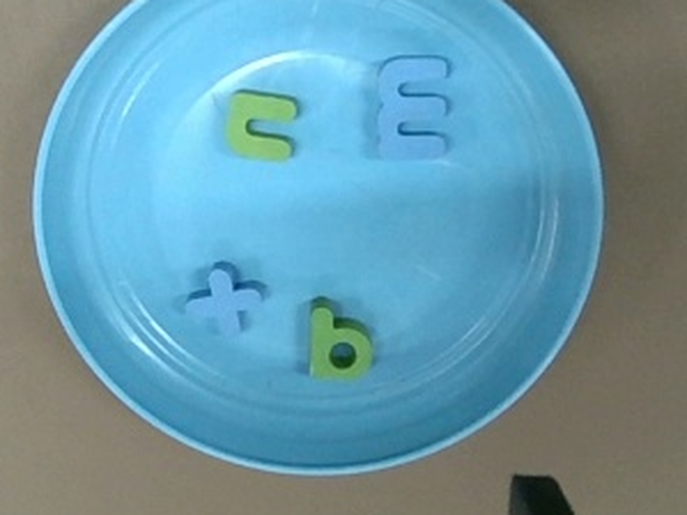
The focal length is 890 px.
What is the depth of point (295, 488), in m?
0.375
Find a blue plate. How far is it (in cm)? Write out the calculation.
Pixel: (320, 196)
Edges: (33, 205), (600, 205)
Apparent size = 600 - 33 = 567 px
True size ≈ 19.8 cm
Depth = focal length * true size / apparent size = 890 * 19.8 / 567 = 31.1 cm
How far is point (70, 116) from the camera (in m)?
0.308
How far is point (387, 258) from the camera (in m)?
0.338
